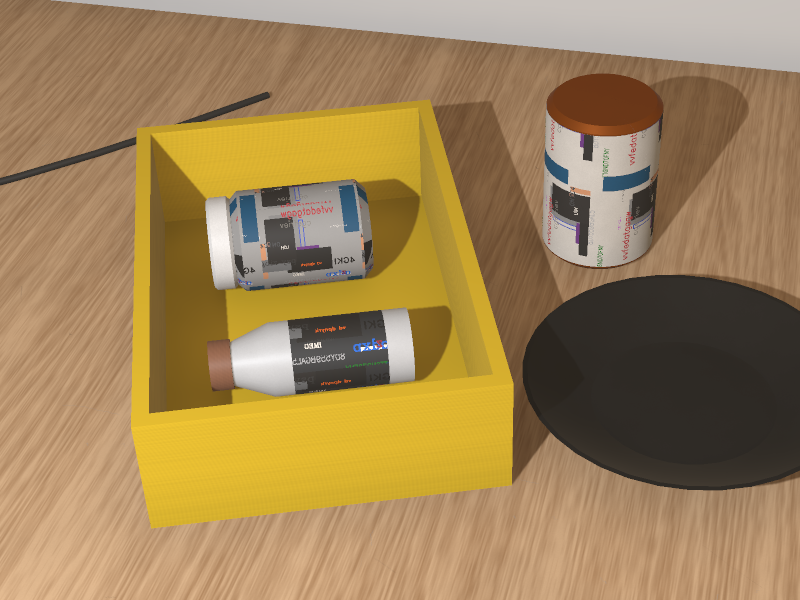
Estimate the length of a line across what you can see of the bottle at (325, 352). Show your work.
Actual size: about 11.9 cm
Edge pixels: (209, 366), (412, 343)
Size in pixels = sqrt((412 - 209)^2 + (366 - 343)^2) = 204 px
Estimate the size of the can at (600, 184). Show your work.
Actual size: about 12.7 cm
Edge pixels: (597, 268), (606, 74)
Size in pixels = sqrt((606 - 597)^2 + (268 - 74)^2) = 194 px
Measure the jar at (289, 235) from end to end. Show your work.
Actual size: about 10.2 cm
Edge pixels: (209, 244), (370, 227)
Size in pixels = sqrt((370 - 209)^2 + (244 - 227)^2) = 162 px
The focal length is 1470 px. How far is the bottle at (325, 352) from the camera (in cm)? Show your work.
Depth = focal length * actual size / size in pixels = 1470 * 11.9 / 204 = 85.8 cm
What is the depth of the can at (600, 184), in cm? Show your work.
Depth = focal length * actual size / size in pixels = 1470 * 12.7 / 194 = 96.2 cm
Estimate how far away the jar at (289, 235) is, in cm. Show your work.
Depth = focal length * actual size / size in pixels = 1470 * 10.2 / 162 = 92.6 cm
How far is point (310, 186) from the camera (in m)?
0.941
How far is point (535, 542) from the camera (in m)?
0.784
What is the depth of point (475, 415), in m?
0.782
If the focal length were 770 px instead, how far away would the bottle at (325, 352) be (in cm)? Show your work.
Depth = focal length * actual size / size in pixels = 770 * 11.9 / 204 = 44.9 cm
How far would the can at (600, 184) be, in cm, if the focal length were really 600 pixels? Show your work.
Depth = focal length * actual size / size in pixels = 600 * 12.7 / 194 = 39.3 cm
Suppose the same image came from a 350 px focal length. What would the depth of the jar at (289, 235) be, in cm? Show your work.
Depth = focal length * actual size / size in pixels = 350 * 10.2 / 162 = 22.0 cm
